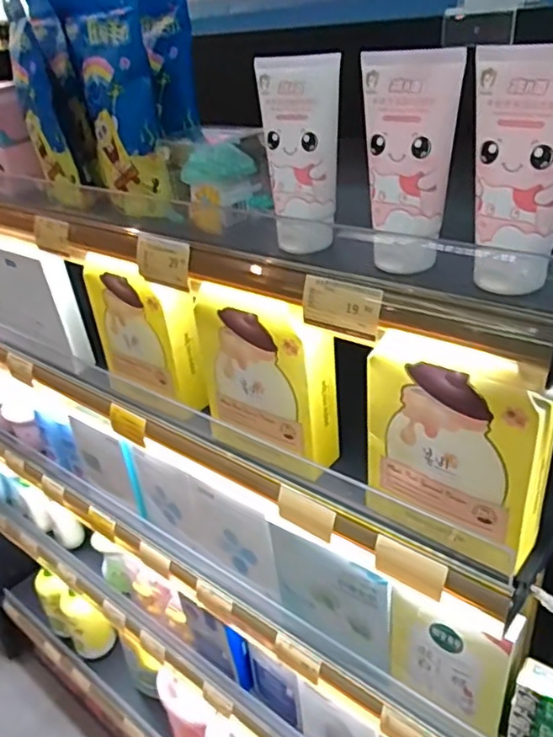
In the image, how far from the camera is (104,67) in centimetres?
54.3

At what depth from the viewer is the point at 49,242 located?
688mm

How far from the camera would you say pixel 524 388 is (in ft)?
1.292

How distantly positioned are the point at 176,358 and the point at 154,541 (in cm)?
39.1

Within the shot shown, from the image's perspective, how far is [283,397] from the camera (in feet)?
1.833

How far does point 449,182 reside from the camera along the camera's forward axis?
402 millimetres

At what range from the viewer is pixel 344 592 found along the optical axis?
64.4cm

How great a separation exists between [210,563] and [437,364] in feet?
1.674

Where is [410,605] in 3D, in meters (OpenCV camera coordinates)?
(0.129, 0.229, 0.591)

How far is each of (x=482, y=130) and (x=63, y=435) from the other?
2.708 ft

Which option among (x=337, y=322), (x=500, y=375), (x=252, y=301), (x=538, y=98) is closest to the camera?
(x=538, y=98)

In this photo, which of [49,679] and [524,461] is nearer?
[524,461]

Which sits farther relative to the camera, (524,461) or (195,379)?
(195,379)

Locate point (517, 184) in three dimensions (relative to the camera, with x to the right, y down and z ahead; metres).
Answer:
(0.136, -0.104, 0.349)

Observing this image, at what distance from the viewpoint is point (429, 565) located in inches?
20.14

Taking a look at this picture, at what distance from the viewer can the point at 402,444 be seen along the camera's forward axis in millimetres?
487

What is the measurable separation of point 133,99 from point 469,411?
0.393 meters

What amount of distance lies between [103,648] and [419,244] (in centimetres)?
134.6

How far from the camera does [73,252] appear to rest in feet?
2.197

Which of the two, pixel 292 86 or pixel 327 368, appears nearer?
pixel 292 86

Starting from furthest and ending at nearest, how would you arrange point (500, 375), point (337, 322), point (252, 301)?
point (252, 301) > point (337, 322) > point (500, 375)

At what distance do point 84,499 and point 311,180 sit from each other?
0.805m

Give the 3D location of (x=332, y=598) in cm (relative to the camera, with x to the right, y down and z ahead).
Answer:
(6.1, 25.0, 66.3)
